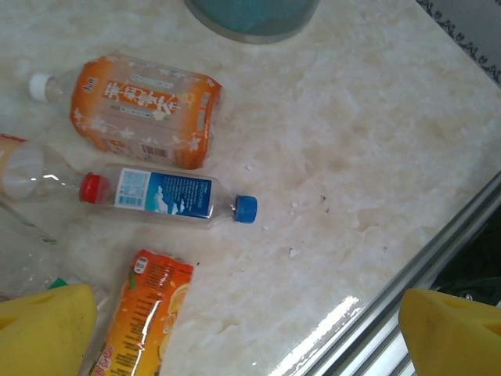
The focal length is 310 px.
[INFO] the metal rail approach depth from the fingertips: 233 mm
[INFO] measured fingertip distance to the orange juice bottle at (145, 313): 209 mm
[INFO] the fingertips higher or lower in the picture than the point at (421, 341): higher
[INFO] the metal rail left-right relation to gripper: right
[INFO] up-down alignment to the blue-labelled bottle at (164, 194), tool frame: down by 65 mm
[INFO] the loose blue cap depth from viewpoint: 334 mm
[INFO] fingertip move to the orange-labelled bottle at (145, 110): left by 102 mm, then up by 10 mm, then forward by 240 mm
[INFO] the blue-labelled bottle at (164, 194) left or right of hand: left
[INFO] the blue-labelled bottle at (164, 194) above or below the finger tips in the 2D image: above
